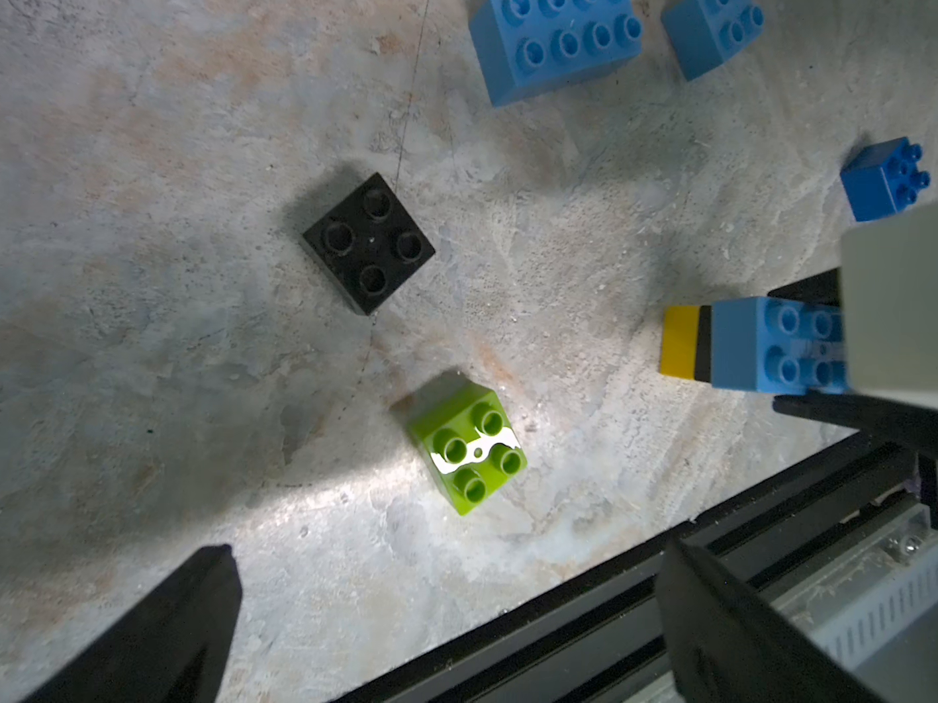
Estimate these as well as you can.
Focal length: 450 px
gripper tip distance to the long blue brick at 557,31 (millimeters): 171
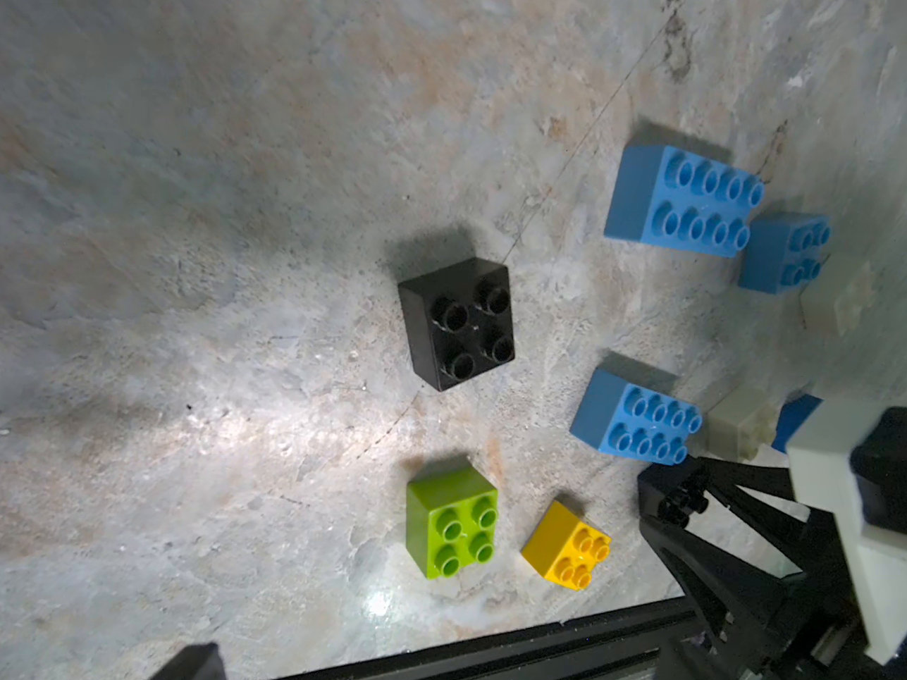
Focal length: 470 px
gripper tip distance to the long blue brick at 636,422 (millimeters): 157
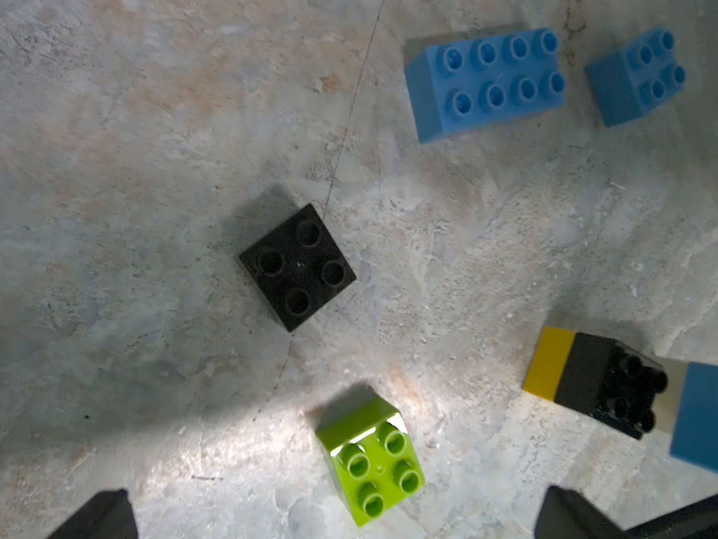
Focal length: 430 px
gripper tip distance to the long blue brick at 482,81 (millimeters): 158
